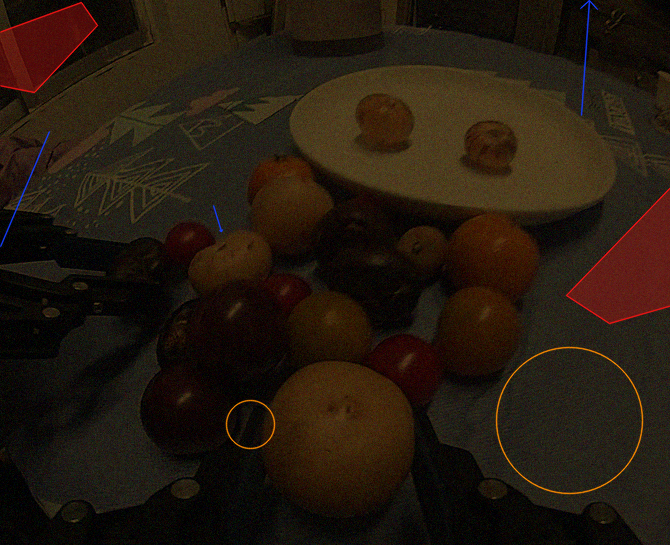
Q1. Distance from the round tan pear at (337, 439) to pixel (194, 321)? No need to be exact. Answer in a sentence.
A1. The segment joining pixel (194, 321) and the round tan pear at (337, 439) has a length of 76 mm.

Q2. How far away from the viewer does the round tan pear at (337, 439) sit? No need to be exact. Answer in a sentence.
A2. The image puts the round tan pear at (337, 439) at a depth of 92 mm.

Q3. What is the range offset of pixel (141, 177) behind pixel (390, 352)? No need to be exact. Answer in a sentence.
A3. How much farther pixel (141, 177) is than pixel (390, 352) from the camera: 178 mm.

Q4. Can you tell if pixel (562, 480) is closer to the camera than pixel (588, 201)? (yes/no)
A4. Yes

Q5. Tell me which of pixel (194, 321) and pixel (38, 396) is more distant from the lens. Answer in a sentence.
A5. In this photo, of pixel (194, 321) and pixel (38, 396), the more distant one is pixel (38, 396).

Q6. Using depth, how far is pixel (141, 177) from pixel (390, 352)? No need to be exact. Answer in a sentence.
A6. Pixel (390, 352) lies at a distance from pixel (141, 177) of about 300 mm.

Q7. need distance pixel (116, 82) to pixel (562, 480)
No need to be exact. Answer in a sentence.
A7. Taking depth into account, pixel (116, 82) and pixel (562, 480) are 1556 mm apart.

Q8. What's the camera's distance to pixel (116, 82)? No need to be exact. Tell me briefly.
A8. Pixel (116, 82) sits 1107 mm from the camera.

